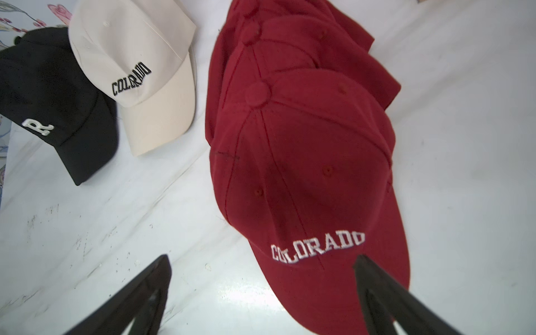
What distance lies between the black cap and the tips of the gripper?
439 millimeters
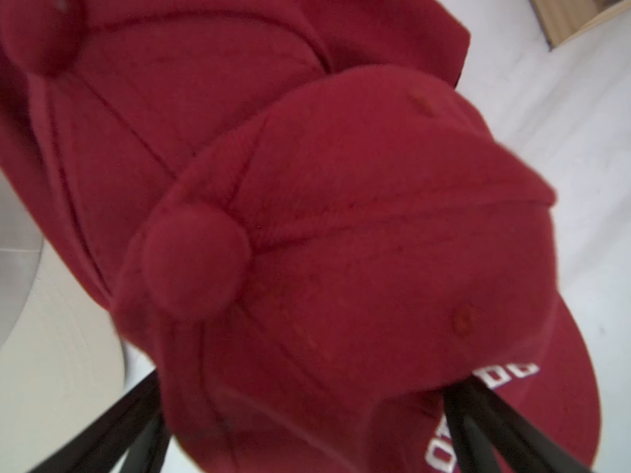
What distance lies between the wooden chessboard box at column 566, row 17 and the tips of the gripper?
198 millimeters
